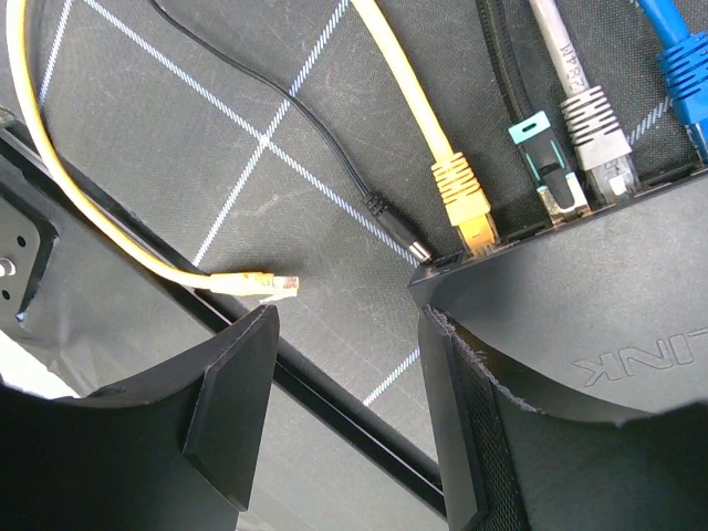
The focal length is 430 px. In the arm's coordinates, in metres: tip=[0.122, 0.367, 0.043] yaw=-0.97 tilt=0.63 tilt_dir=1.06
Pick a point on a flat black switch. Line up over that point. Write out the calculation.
Flat black switch: pixel (597, 299)
Going straight down, the gripper lands at: (374, 283)
Offset right in the image ≈ 0.078 m
Offset up in the image ≈ 0.013 m (measured parallel to the ground, though from here the point appears below the landing spot)
Image right, in the arm's axes = (cos(yaw), sin(yaw)) = (cos(-0.97), sin(-0.97)) = (0.565, -0.825)
Image up, in the arm's axes = (-sin(yaw), cos(yaw)) = (0.825, 0.565)
Move = offset right × image right + offset up × image up = 0.078 × (0.565, -0.825) + 0.013 × (0.825, 0.565) = (0.055, -0.057) m
New position = tip + move = (0.122, 0.367) + (0.055, -0.057) = (0.177, 0.310) m
Length of the move = √(0.055² + (-0.057)²) = 0.079 m
Lined up before the move (within 0.02 m)? 0.079 ≥ 0.02, so no
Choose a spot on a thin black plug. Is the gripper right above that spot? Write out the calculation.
Thin black plug: pixel (398, 230)
Going straight down, the gripper lands at: (374, 283)
Offset right in the image ≈ 0.011 m
Offset up in the image ≈ 0.024 m
Image right, in the arm's axes = (cos(yaw), sin(yaw)) = (cos(-0.97), sin(-0.97)) = (0.565, -0.825)
Image up, in the arm's axes = (-sin(yaw), cos(yaw)) = (0.825, 0.565)
Move = offset right × image right + offset up × image up = 0.011 × (0.565, -0.825) + 0.024 × (0.825, 0.565) = (0.026, 0.004) m
New position = tip + move = (0.122, 0.367) + (0.026, 0.004) = (0.148, 0.371) m
Length of the move = √(0.026² + 0.004²) = 0.026 m
Lined up (within 0.02 m)? 0.026 ≥ 0.02, so no
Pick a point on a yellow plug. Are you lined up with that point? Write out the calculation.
Yellow plug: pixel (465, 199)
Going straight down, the gripper lands at: (374, 283)
Offset right in the image ≈ 0.035 m
Offset up in the image ≈ 0.040 m
Image right, in the arm's axes = (cos(yaw), sin(yaw)) = (cos(-0.97), sin(-0.97)) = (0.565, -0.825)
Image up, in the arm's axes = (-sin(yaw), cos(yaw)) = (0.825, 0.565)
Move = offset right × image right + offset up × image up = 0.035 × (0.565, -0.825) + 0.040 × (0.825, 0.565) = (0.053, -0.006) m
New position = tip + move = (0.122, 0.367) + (0.053, -0.006) = (0.175, 0.361) m
Length of the move = √(0.053² + (-0.006)²) = 0.053 m
Lined up (within 0.02 m)? 0.053 ≥ 0.02, so no
